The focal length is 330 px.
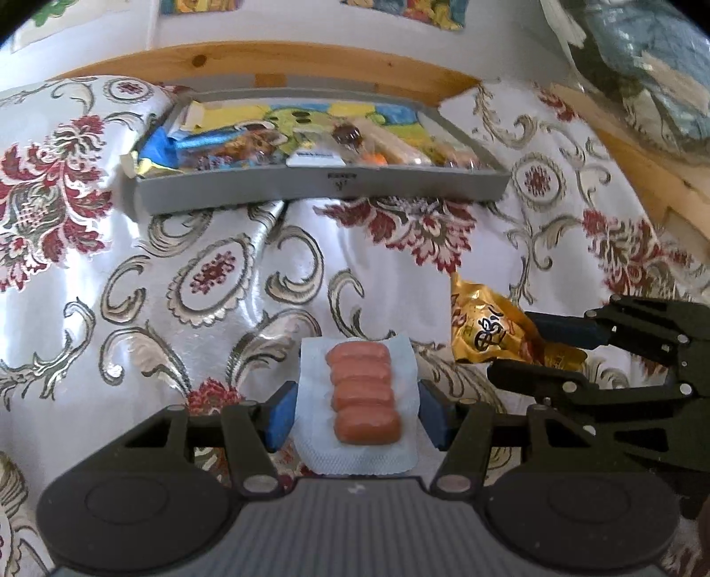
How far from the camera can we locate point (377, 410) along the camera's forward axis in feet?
0.47

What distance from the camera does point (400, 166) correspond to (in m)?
0.26

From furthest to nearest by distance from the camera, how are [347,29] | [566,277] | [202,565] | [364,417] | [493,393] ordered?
[347,29], [566,277], [493,393], [364,417], [202,565]

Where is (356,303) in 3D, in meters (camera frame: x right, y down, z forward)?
(-0.001, -0.003, 0.236)

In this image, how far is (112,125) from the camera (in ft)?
0.73

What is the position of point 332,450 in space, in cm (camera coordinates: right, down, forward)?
(-1.1, 6.3, 13.6)

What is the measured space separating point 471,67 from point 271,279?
60.7 cm

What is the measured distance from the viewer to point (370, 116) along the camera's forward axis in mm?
422

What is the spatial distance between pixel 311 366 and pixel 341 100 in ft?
1.41

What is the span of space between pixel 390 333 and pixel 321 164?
0.462 feet

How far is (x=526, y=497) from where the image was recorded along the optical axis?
49 mm

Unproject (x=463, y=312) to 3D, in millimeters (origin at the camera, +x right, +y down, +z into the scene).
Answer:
(58, 2, 176)

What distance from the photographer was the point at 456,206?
0.30m

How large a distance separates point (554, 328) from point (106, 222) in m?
0.34

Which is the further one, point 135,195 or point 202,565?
point 135,195

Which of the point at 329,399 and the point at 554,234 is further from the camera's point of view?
the point at 554,234

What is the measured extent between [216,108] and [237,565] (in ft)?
1.60

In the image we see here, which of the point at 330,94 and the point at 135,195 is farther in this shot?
the point at 330,94

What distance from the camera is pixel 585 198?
10.79 inches

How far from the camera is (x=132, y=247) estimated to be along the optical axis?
22.2 centimetres

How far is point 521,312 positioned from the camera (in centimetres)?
18.0

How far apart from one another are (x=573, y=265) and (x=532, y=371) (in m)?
0.19

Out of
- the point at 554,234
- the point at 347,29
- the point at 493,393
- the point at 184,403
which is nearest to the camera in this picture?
the point at 184,403
